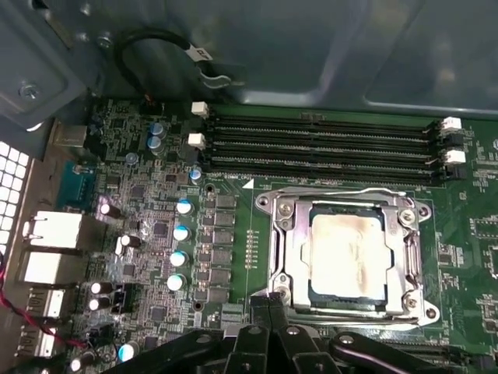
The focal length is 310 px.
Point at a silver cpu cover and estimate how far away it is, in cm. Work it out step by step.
Location: (345, 266)
Opposite edges: (269, 258), (420, 258)
Apparent span = 420 - 269 = 151 px
Actual span ~ 8.3 cm
Distance = focal length * actual span / apparent span = 310 * 8.3 / 151 = 17.0 cm
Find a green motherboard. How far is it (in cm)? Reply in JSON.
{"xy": [459, 238], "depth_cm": 17.7}
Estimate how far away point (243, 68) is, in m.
0.171
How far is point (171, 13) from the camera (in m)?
0.136
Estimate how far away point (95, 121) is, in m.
0.190
